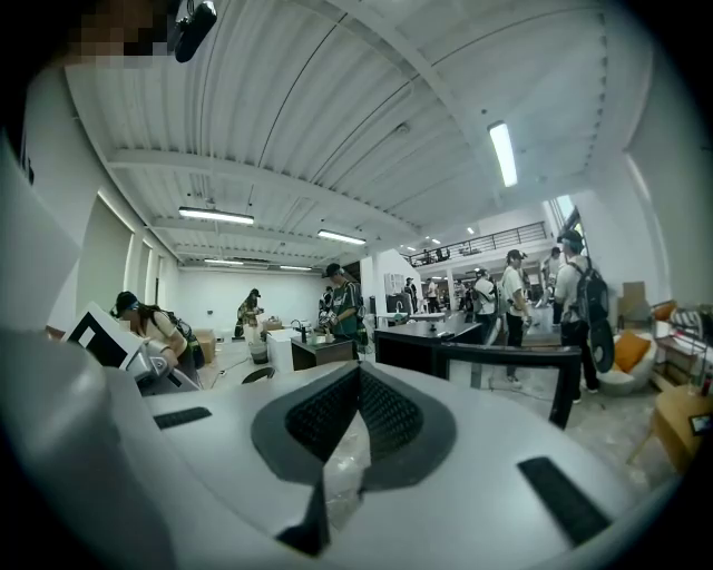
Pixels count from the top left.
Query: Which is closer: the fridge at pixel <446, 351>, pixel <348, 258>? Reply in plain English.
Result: Should be the fridge at pixel <446, 351>.
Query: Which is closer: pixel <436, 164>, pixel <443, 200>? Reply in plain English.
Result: Should be pixel <436, 164>.
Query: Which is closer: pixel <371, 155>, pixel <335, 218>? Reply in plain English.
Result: Should be pixel <371, 155>.
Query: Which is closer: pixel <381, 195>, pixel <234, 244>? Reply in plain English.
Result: Should be pixel <381, 195>.
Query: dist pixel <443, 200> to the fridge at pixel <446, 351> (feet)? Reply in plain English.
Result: 9.8 ft
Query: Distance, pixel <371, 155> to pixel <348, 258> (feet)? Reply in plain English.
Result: Somewhere around 11.8 ft.
